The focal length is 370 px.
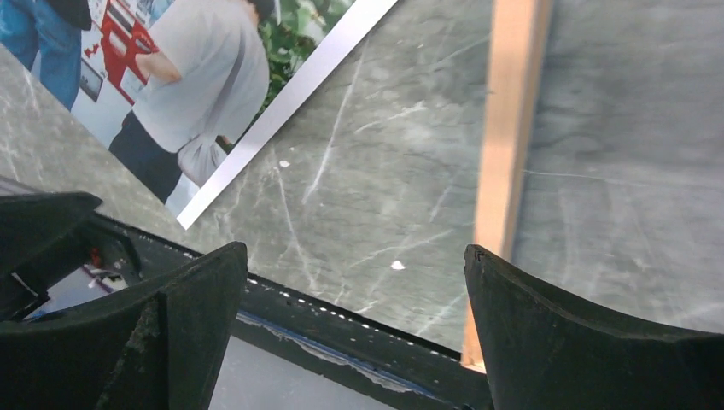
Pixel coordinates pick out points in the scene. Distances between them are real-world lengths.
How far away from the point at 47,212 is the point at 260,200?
0.128 metres

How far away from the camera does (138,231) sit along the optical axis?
1.327 ft

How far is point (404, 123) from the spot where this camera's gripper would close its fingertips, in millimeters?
85

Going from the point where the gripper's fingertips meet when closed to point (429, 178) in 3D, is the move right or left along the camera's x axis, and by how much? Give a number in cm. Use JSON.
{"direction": "right", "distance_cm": 4.1}

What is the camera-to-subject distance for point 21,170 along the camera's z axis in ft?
1.437

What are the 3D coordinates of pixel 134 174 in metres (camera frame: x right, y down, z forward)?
(-0.214, -0.026, 0.336)

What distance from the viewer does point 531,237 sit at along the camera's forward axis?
208 mm

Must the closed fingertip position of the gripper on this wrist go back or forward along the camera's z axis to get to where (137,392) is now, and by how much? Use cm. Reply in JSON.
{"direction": "back", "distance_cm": 7.0}

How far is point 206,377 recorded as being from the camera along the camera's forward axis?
0.366ft

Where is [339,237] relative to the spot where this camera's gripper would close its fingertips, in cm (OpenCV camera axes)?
(-1.6, 0.6, 12.5)

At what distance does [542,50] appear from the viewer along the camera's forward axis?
155 mm

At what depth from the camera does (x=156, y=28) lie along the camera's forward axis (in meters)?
0.230

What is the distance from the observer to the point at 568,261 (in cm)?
20.7

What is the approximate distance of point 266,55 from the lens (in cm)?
20.9

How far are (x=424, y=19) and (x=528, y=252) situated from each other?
13.9 centimetres

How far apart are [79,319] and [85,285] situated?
0.599 m

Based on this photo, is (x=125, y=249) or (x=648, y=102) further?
(x=125, y=249)

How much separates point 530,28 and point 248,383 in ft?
1.740

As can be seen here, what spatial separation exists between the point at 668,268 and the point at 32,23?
44.8cm

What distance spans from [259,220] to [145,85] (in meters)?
0.127

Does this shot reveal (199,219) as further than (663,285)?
Yes

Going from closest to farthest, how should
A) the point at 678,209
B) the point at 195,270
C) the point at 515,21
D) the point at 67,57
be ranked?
the point at 195,270, the point at 515,21, the point at 678,209, the point at 67,57

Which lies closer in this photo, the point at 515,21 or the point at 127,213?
the point at 515,21

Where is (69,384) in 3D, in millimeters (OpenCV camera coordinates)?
(-50, 30, 61)

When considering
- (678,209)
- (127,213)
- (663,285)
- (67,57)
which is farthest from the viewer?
(127,213)

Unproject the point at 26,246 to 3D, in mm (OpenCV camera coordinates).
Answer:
(-184, 23, 197)

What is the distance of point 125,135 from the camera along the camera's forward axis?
307 millimetres
